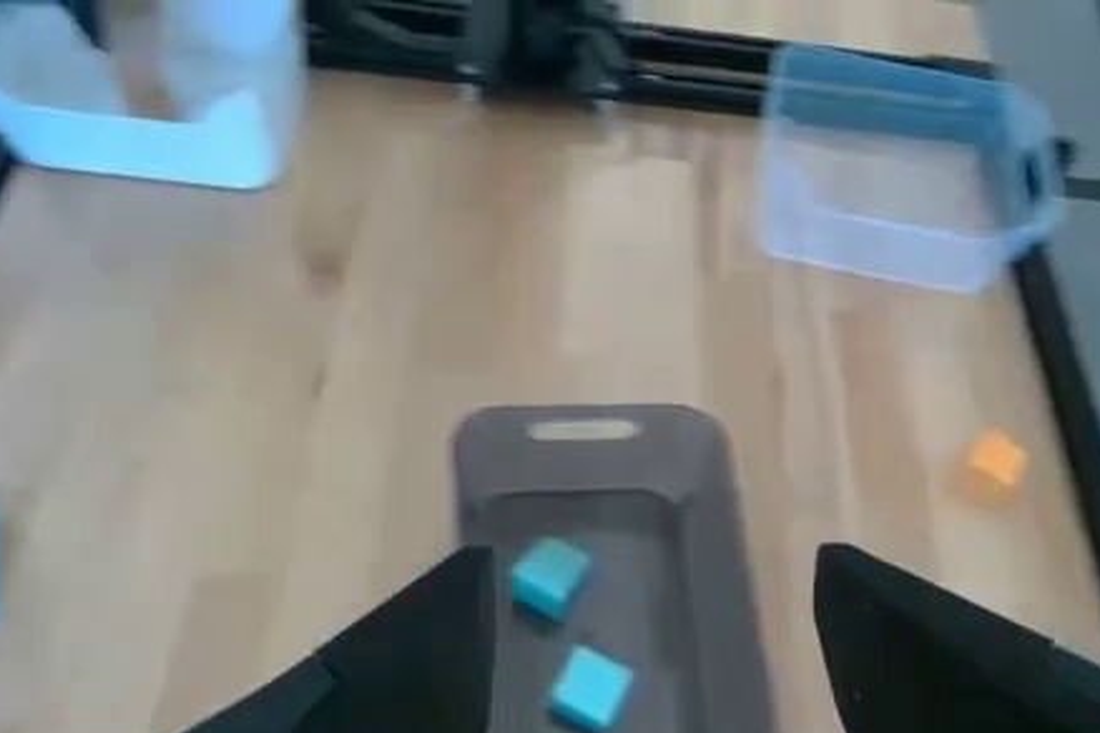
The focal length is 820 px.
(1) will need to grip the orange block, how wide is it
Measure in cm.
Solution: To grasp the orange block, the gripper must open about 3.5 centimetres.
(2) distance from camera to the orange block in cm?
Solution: The scene depth at the orange block is 49.6 centimetres.
